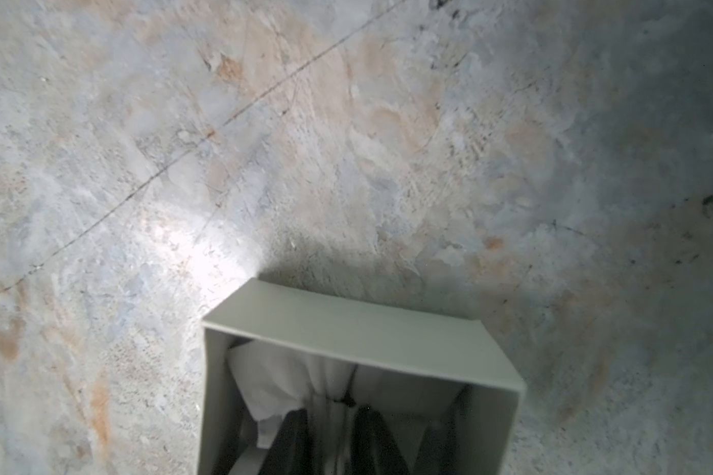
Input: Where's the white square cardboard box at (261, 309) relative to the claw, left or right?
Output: left
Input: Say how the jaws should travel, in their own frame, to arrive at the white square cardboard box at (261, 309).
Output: 1.9 cm left; 2.7 cm up; 1.5 cm forward.
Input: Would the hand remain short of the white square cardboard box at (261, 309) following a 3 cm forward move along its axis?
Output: No.
